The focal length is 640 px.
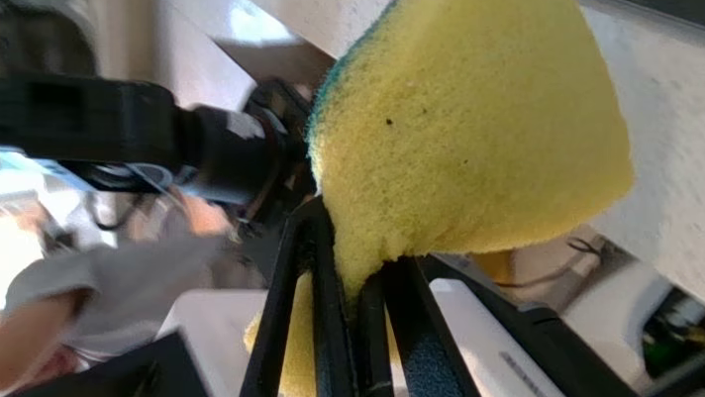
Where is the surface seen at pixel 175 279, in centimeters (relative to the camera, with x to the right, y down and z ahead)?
(-35.3, 16.1, 122.6)

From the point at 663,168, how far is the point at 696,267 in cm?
4.6

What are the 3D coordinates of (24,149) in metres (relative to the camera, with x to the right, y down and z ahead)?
(-0.241, -0.036, 0.446)

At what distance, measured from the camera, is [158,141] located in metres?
0.499

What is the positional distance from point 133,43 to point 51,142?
86.1 cm

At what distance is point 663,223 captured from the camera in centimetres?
30.6

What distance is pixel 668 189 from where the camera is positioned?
0.994 feet

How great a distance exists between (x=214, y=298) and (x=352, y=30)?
26.8cm

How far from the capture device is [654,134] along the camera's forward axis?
12.03 inches

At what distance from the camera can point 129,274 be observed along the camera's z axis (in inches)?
47.82

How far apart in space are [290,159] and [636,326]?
735mm

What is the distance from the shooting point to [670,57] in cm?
29.7

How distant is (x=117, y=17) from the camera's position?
3.944 ft

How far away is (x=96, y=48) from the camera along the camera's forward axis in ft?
4.033

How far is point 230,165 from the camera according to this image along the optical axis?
57.7 cm

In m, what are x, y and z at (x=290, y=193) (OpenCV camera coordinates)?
(-0.061, -0.004, 0.603)
